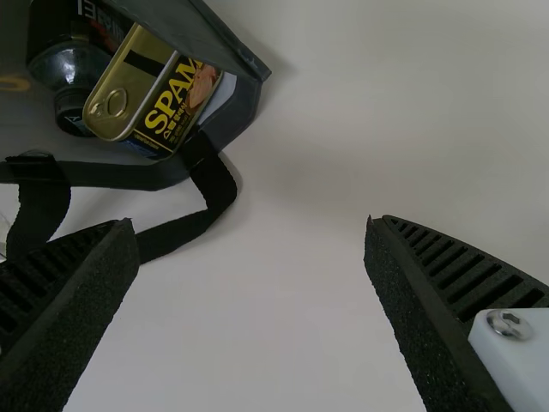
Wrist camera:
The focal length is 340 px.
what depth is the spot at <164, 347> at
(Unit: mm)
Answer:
About 225 mm
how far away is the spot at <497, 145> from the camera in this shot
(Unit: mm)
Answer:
About 194 mm
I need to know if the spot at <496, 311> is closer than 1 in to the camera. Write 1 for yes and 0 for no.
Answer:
0
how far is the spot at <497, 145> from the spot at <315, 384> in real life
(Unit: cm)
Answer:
About 17.4 cm
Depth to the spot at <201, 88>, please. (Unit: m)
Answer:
About 0.248 m
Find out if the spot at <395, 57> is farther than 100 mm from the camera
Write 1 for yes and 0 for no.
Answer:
1
